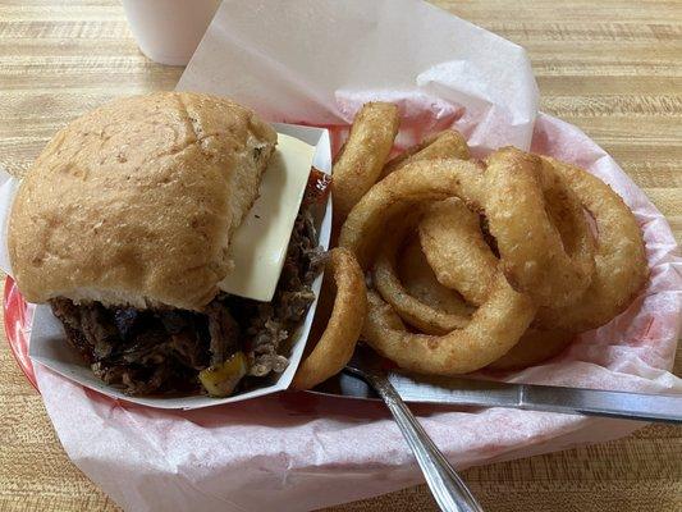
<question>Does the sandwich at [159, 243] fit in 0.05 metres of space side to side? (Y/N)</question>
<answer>N</answer>
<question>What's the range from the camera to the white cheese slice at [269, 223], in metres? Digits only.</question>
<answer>0.410</answer>
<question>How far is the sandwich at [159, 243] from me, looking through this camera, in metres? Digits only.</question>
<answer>0.369</answer>
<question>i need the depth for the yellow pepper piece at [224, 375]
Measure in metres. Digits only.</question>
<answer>0.389</answer>
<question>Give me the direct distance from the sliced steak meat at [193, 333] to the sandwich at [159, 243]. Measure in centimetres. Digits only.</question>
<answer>4.4</answer>
